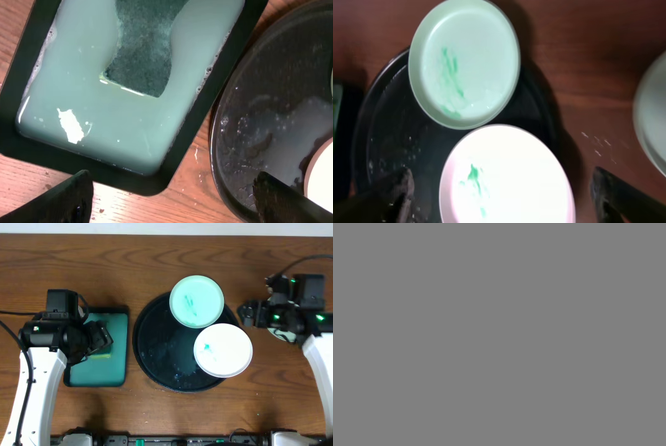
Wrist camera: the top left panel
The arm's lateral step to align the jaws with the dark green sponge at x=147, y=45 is 2.8 cm left.
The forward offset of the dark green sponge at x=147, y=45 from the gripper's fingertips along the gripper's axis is 16.3 cm.
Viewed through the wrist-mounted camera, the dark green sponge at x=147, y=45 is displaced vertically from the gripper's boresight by 3.5 cm up.
